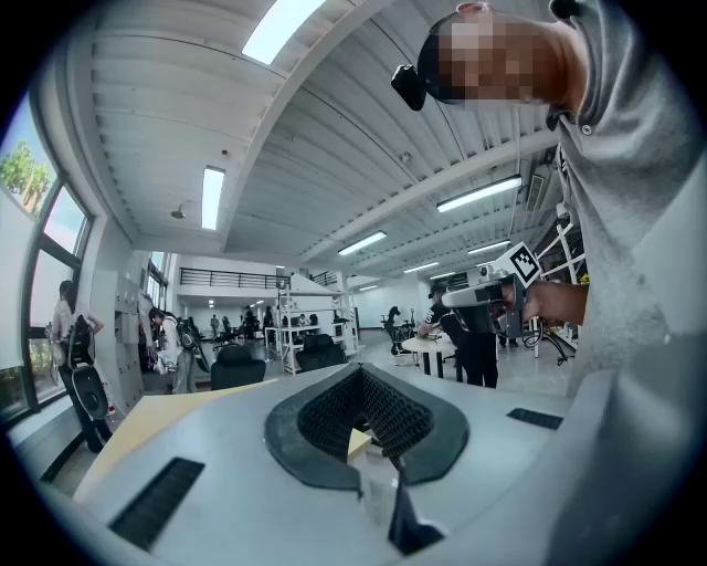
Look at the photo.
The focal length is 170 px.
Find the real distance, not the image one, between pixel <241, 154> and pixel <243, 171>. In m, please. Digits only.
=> 0.20
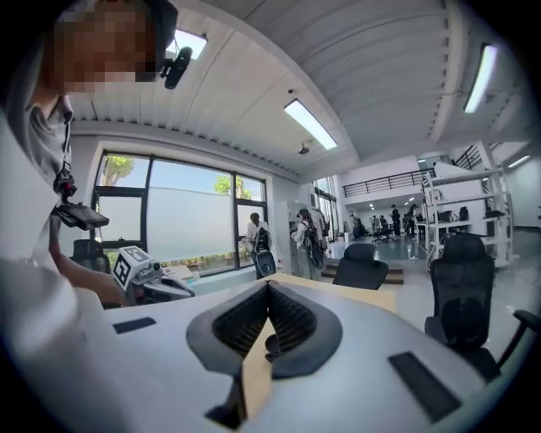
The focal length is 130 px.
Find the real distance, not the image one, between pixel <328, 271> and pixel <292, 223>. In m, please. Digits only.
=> 1.45
